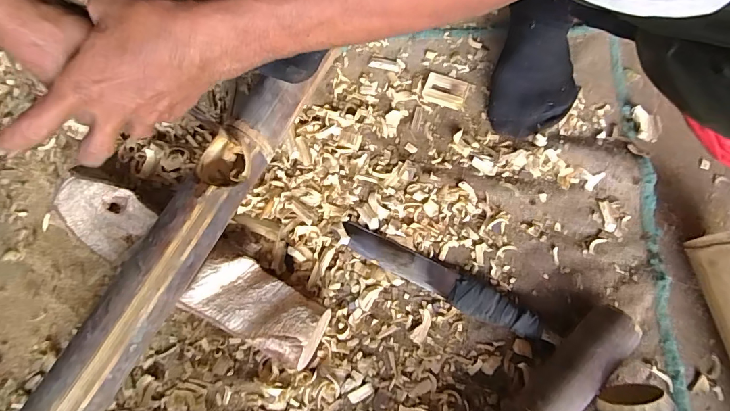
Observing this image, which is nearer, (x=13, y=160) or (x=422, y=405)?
(x=422, y=405)

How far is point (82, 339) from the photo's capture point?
0.349m

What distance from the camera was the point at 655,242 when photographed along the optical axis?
18.40 inches

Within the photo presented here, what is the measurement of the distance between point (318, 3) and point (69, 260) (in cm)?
42.7

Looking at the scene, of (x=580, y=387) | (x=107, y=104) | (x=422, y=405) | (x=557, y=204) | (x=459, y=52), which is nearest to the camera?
(x=107, y=104)

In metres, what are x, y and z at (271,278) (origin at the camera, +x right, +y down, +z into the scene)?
(-0.101, 0.079, 0.436)

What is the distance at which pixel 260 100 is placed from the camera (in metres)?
0.430

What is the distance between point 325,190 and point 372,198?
5.8 cm

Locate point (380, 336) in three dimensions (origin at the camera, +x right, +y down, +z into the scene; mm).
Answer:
(18, 147, 453)

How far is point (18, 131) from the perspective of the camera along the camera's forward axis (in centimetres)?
29.0

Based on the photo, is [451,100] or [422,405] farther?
[451,100]

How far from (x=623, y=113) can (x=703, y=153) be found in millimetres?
105

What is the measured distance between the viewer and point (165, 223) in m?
0.385

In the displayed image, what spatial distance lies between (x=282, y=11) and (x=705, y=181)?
0.530 m

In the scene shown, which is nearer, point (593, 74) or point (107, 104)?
point (107, 104)

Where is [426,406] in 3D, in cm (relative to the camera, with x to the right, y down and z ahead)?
(6.6, 21.4, 42.9)

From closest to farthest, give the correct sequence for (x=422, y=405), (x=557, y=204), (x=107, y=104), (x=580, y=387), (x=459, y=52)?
(x=107, y=104) → (x=580, y=387) → (x=422, y=405) → (x=557, y=204) → (x=459, y=52)

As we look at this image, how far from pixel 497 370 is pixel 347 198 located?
25.6 cm

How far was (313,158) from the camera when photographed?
500 mm

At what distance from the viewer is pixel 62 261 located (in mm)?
472

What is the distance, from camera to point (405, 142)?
1.676 feet

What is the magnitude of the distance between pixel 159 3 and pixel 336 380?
381mm

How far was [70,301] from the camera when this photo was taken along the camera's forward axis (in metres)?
0.459
